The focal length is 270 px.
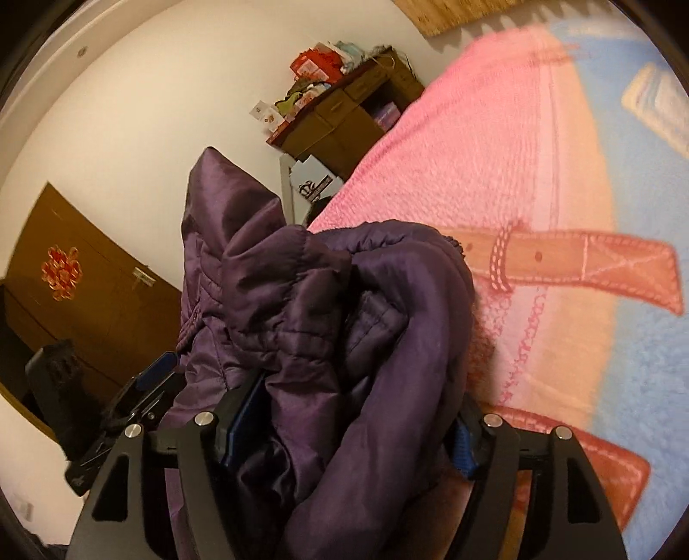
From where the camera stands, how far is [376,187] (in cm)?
29.2

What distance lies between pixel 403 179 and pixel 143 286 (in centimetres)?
157.0

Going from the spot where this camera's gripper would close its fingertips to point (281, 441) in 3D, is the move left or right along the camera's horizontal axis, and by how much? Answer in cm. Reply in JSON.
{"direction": "left", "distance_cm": 2.5}

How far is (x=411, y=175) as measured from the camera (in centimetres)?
25.1

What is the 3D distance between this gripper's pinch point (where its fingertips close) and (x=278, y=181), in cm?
175.9

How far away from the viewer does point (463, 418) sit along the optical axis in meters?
0.078

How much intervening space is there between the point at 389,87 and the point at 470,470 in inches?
79.56

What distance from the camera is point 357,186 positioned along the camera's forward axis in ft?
1.103

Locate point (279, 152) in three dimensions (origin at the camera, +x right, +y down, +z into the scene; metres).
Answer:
(-0.455, -0.986, 1.581)

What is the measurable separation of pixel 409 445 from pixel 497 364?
6.1 cm

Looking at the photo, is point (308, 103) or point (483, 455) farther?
point (308, 103)

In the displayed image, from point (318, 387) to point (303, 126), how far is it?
152.4 centimetres

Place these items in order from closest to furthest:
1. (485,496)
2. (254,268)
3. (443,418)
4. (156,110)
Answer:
(485,496)
(443,418)
(254,268)
(156,110)

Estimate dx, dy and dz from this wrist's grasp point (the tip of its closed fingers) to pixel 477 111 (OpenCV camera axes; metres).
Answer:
(0.155, -0.262, 0.108)

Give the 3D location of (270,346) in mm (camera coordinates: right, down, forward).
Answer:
(-28, 17, 96)

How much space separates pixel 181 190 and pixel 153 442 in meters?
1.675

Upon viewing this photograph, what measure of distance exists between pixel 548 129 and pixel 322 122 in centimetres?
133.5

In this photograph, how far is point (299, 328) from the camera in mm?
92

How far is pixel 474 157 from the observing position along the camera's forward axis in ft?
0.640

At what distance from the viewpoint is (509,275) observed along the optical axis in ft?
0.396

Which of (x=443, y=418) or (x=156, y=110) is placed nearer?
(x=443, y=418)

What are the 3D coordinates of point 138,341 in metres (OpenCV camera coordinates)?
(-1.211, 0.244, 1.209)

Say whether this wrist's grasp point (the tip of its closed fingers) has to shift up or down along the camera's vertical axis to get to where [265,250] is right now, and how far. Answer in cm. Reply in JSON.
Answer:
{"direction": "up", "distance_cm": 5.5}

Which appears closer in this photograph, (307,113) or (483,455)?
(483,455)

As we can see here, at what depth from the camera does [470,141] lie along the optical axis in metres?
0.212

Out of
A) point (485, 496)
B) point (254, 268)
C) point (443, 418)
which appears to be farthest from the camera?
point (254, 268)

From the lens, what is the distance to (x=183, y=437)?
0.064 m
